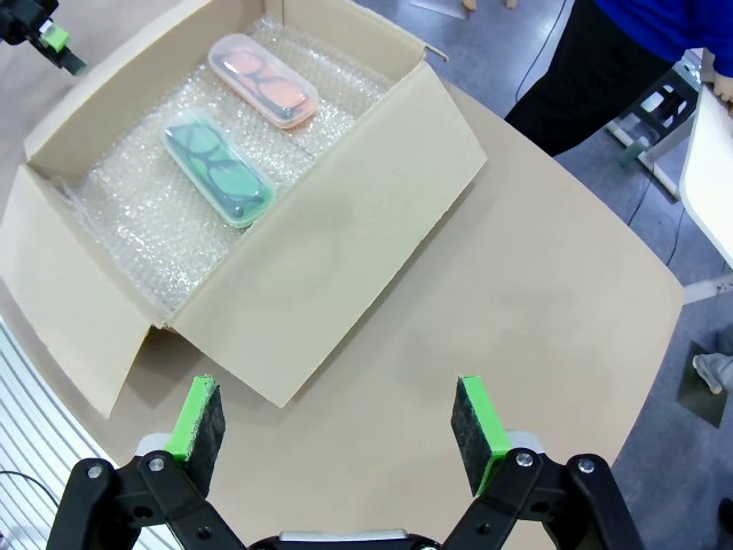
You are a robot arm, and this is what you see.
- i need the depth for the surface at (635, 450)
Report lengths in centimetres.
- approx. 127 cm
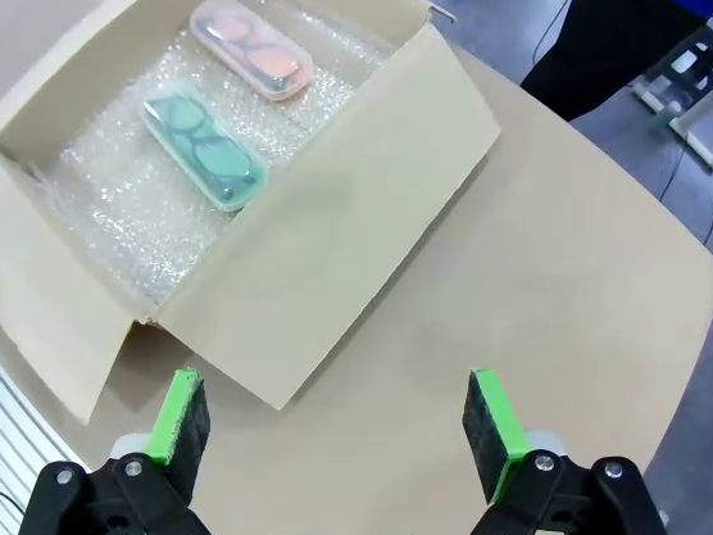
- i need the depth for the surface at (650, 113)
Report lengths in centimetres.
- approx. 159 cm
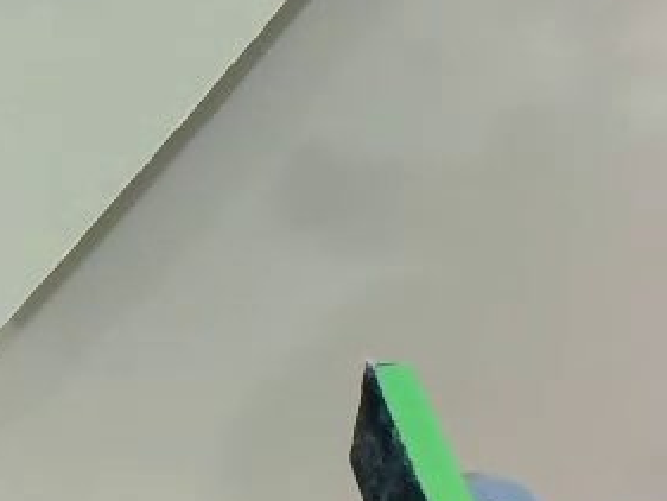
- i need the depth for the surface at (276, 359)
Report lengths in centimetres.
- approx. 38 cm
